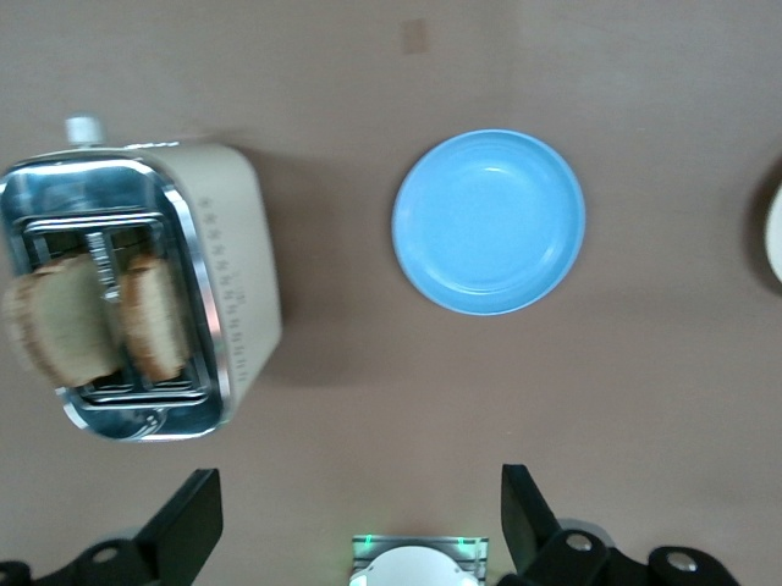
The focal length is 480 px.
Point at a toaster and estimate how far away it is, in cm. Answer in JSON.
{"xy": [183, 202], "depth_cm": 34.7}
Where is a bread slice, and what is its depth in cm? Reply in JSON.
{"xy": [55, 320], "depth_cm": 35.1}
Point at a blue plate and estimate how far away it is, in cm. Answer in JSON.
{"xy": [490, 216], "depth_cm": 50.9}
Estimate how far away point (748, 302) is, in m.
0.537
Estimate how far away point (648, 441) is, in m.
0.606
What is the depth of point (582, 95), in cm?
47.2
